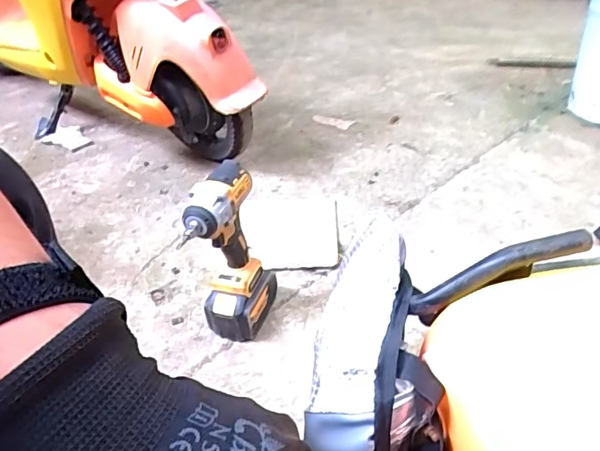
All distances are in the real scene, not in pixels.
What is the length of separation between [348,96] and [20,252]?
1.50 metres

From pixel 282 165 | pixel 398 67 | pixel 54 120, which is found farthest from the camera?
pixel 398 67

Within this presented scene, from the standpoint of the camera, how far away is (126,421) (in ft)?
0.52

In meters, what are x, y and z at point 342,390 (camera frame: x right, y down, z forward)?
(0.034, 0.133, 0.404)

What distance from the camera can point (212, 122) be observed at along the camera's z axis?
1122 millimetres

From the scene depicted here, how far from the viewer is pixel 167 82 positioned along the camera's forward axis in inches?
43.01

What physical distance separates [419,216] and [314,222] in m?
0.22

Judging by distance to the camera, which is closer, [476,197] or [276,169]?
[476,197]

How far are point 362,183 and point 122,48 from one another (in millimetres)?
613

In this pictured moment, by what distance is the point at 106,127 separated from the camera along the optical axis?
151.6 cm

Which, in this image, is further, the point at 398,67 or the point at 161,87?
the point at 398,67

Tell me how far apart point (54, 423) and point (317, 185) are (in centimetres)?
97.7

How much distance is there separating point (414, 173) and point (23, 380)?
1060mm

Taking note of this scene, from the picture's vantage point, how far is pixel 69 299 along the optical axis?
0.601 ft

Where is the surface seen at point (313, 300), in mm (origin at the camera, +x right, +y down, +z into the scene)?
(22, 127, 844)

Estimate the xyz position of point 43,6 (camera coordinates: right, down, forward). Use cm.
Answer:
(-60.1, -51.2, 116.8)

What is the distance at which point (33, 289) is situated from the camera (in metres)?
0.17

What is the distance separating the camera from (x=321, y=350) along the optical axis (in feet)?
1.45

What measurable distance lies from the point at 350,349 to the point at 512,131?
104.6 centimetres

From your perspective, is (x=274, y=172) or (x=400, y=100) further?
(x=400, y=100)

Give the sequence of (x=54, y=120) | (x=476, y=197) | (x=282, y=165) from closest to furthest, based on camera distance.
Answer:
1. (x=476, y=197)
2. (x=282, y=165)
3. (x=54, y=120)

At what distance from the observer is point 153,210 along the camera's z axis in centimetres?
111.2

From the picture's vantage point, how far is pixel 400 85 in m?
1.63
